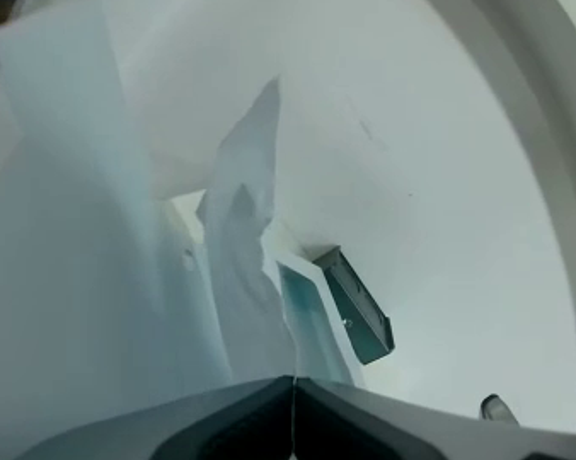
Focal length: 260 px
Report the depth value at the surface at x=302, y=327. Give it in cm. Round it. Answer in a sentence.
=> From where the picture was taken, the surface at x=302, y=327 is about 39cm away.
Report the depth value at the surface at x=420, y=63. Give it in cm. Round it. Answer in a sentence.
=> From where the picture was taken, the surface at x=420, y=63 is about 47cm away.
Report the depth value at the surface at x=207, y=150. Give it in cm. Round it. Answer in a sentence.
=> From where the picture was taken, the surface at x=207, y=150 is about 63cm away.
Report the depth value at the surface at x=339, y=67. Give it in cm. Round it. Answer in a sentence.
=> From where the picture was taken, the surface at x=339, y=67 is about 51cm away.
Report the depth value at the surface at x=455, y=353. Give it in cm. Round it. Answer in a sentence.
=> From where the picture was taken, the surface at x=455, y=353 is about 62cm away.
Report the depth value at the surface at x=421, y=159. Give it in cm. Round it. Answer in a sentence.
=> From where the picture was taken, the surface at x=421, y=159 is about 52cm away.
